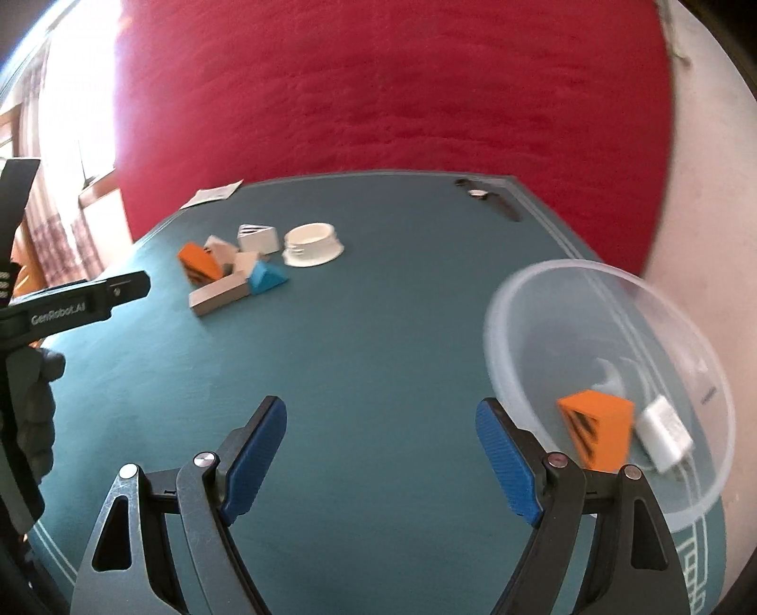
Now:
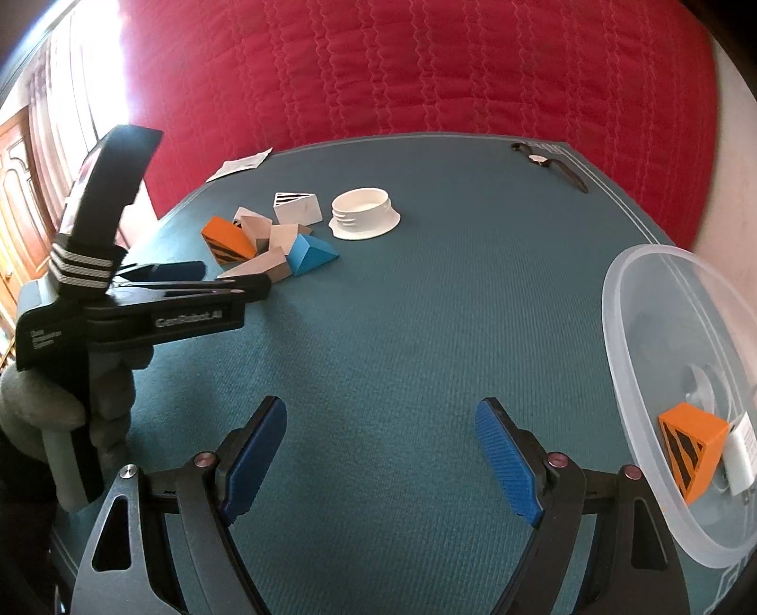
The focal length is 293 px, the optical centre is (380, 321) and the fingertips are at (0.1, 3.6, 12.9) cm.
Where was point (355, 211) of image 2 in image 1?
[304, 242]
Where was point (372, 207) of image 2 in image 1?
[318, 240]
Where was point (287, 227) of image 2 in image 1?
[249, 255]
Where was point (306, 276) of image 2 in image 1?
[261, 296]
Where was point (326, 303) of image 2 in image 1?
[279, 319]
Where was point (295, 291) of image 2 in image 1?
[252, 308]
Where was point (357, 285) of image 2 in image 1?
[304, 304]
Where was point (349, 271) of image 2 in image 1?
[297, 292]
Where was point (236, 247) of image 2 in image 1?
[206, 270]
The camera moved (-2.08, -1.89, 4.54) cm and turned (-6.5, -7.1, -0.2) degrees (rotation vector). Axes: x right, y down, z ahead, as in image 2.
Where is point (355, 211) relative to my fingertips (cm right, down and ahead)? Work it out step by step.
Same point in image 1: (304, 242)
Lens distortion: too large to triangulate
Depth ≈ 22.5 cm
Right of the camera ≈ -2.0 cm
Down from the camera ≈ -8.9 cm
Offset = (right, down, depth) − fingertips = (-2.0, -8.9, 22.5) − (0.1, 3.6, 12.9) = (-2.1, -12.5, 9.6) cm
Between the fingers? no
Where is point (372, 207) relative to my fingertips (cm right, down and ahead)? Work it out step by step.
Same point in image 1: (318, 240)
Lens distortion: too large to triangulate
Depth ≈ 22.5 cm
Right of the camera ≈ -0.7 cm
Down from the camera ≈ -9.2 cm
Offset = (right, down, depth) − fingertips = (-0.7, -9.2, 22.5) − (0.1, 3.6, 12.9) = (-0.8, -12.8, 9.6) cm
Between the fingers? no
